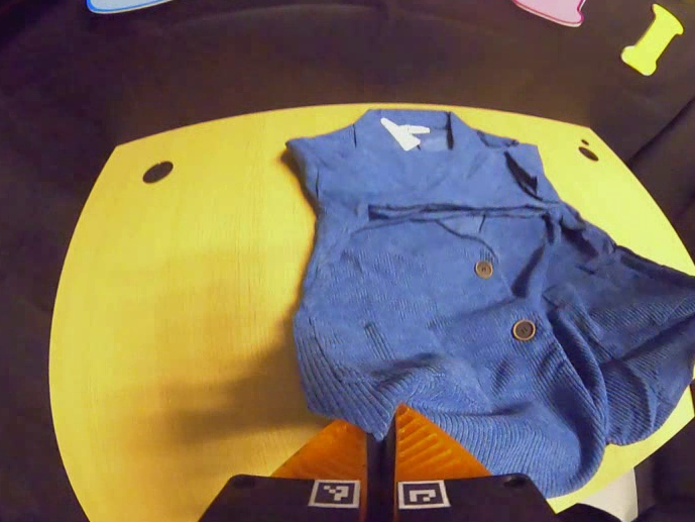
1. Point x=434, y=145 is further than point x=138, y=381 by how much?
1: 194 mm
2: 395 mm
1
2. How far does point x=621, y=227 lie from the point of view of this shot?
1: 440 mm
2: 622 mm
1
3. Estimate the camera's range to point x=439, y=454.
1: 19 mm
2: 40 mm
3: 84 mm
3
4. Tell me if point x=287, y=429 is beyond 100 mm from the camera.
1: Yes
2: No
1
